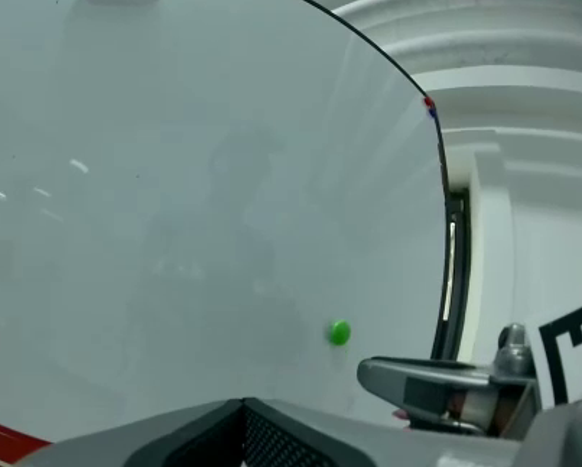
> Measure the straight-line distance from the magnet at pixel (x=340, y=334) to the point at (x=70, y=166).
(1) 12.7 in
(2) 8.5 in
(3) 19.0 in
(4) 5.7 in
(1)
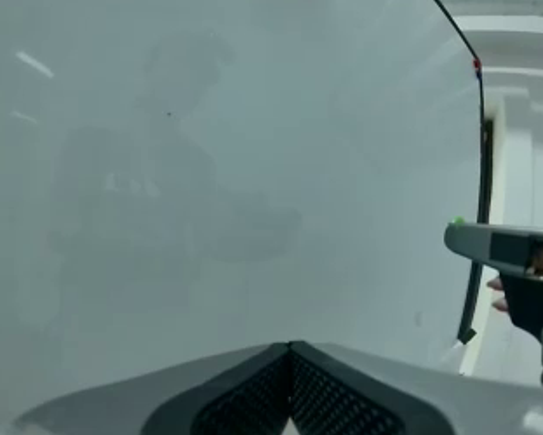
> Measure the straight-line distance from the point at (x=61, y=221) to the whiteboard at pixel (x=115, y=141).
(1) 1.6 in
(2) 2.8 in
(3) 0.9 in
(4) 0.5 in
(2)
